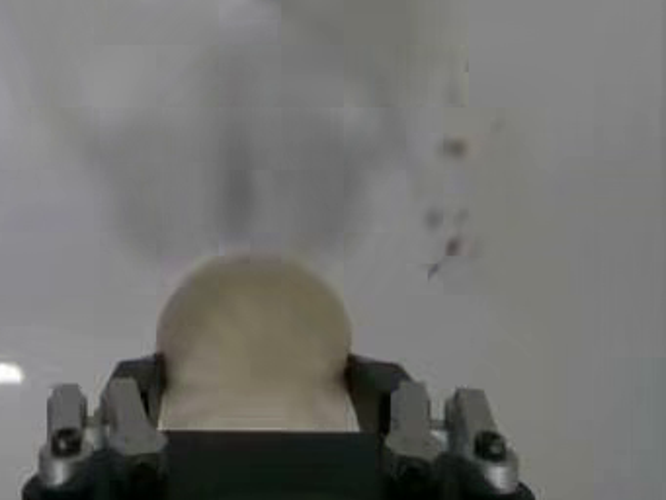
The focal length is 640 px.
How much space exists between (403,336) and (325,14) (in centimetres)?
18.2

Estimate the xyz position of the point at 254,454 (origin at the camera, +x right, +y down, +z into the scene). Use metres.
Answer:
(-0.020, 0.050, 0.159)

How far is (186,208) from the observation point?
32.8 cm

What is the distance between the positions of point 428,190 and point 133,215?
0.550ft

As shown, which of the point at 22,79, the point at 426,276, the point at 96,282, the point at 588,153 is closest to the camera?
the point at 22,79

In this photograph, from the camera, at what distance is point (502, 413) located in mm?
401

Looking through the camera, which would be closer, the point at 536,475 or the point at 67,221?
the point at 67,221

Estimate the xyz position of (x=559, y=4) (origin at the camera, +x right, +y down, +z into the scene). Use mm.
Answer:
(133, -146, 400)

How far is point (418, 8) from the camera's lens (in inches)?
14.59

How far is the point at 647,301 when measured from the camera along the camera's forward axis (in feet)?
1.407

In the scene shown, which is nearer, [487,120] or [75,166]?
[75,166]

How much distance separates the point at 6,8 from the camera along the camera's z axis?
27.7 cm

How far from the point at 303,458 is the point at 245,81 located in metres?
0.220

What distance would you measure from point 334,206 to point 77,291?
0.143m

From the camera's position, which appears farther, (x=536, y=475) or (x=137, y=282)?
(x=536, y=475)

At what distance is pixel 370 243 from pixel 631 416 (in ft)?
0.679

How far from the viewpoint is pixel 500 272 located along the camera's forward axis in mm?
396

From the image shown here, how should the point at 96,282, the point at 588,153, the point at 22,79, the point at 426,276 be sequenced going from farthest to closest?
1. the point at 588,153
2. the point at 426,276
3. the point at 96,282
4. the point at 22,79

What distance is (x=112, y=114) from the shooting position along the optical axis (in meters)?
0.309

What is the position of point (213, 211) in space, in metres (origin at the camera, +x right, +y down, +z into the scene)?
(-0.063, -0.020, 0.333)

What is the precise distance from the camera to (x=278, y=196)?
343 millimetres

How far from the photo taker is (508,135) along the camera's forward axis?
393 mm

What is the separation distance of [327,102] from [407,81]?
6.1cm
